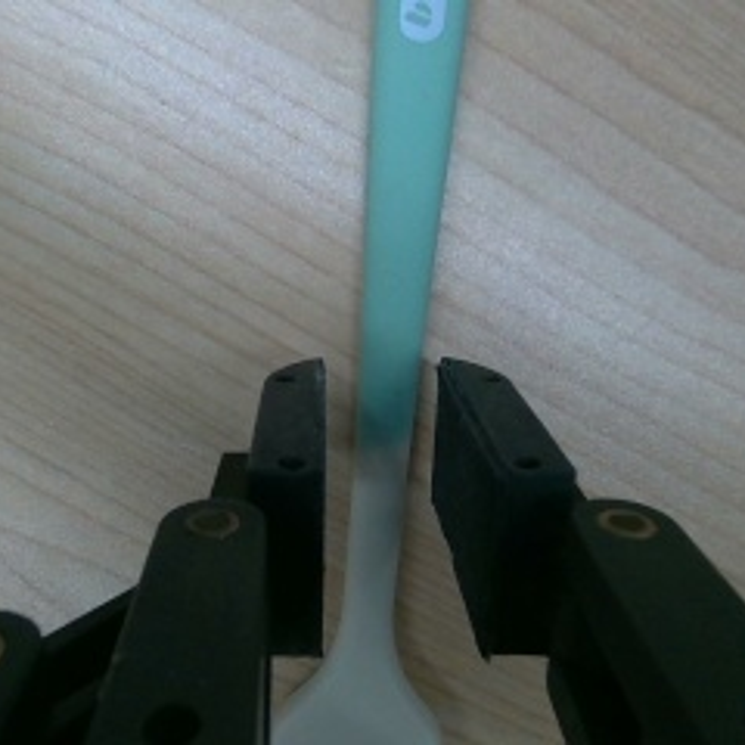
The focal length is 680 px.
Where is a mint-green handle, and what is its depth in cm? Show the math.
Pixel: (414, 60)
Edges: (367, 217), (438, 226)
Size in the image = sqrt((438 - 367)^2 + (226 - 217)^2) = 72 px
Real size: about 1.2 cm
Depth = focal length * real size / size in the image = 680 * 1.2 / 72 = 11.3 cm
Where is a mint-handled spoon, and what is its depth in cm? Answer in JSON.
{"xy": [355, 706], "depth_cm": 10.8}
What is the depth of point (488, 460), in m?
0.07
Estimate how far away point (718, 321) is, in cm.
11.5
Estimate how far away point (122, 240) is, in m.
0.12
